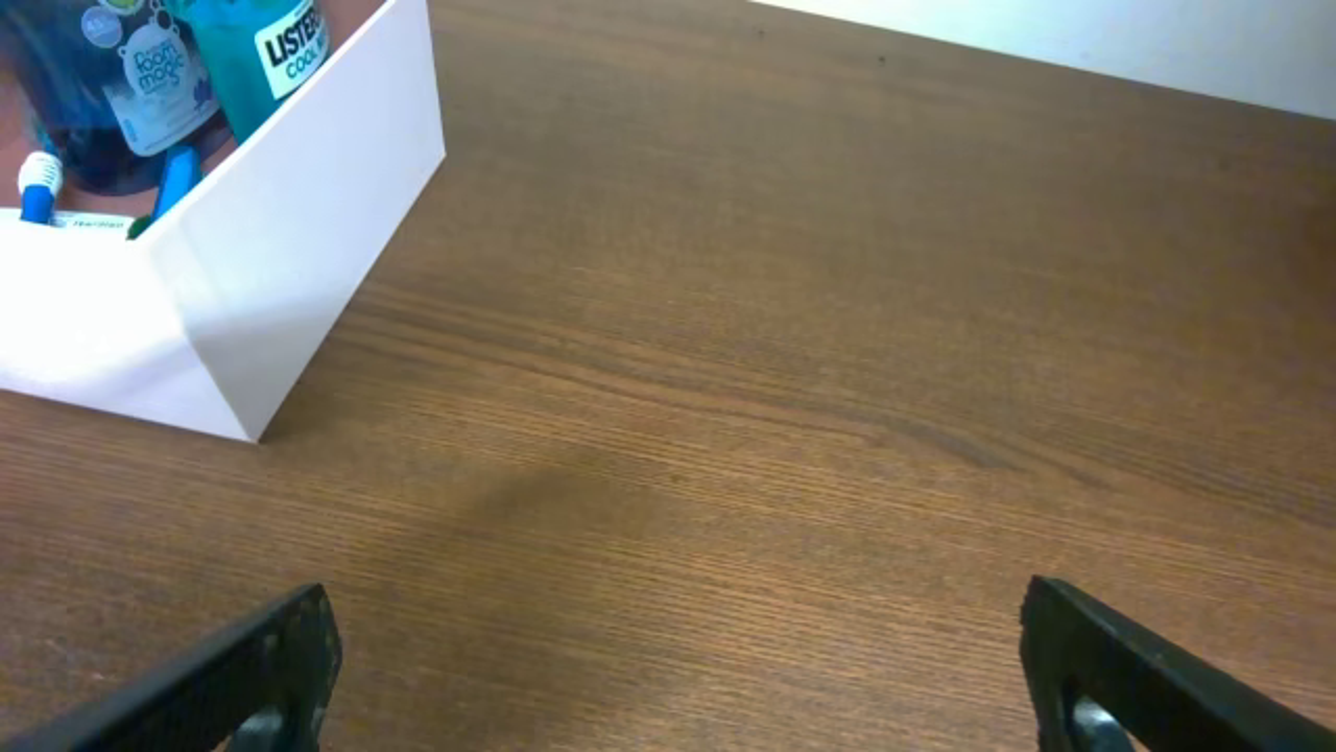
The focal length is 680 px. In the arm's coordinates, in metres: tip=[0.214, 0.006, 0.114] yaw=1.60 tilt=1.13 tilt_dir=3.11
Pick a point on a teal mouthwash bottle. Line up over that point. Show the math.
Teal mouthwash bottle: pixel (261, 38)
Spot straight below the gripper: below the image
Gap right in the image ≈ -0.139 m
Gap up in the image ≈ 0.202 m
Image right, in the arm's axes = (cos(yaw), sin(yaw)) = (cos(1.60), sin(1.60)) = (-0.029, 1.000)
Image up, in the arm's axes = (-sin(yaw), cos(yaw)) = (-1.000, -0.029)
Move = gap right × image right + gap up × image up = -0.139 × (-0.029, 1.000) + 0.202 × (-1.000, -0.029) = (-0.198, -0.145) m
Target = tip + move = (0.214, 0.006) + (-0.198, -0.145) = (0.016, -0.139) m
Distance to move = √((-0.198)² + (-0.145)²) = 0.245 m
Lined up to begin with (within 0.02 m)? 0.245 ≥ 0.02, so no
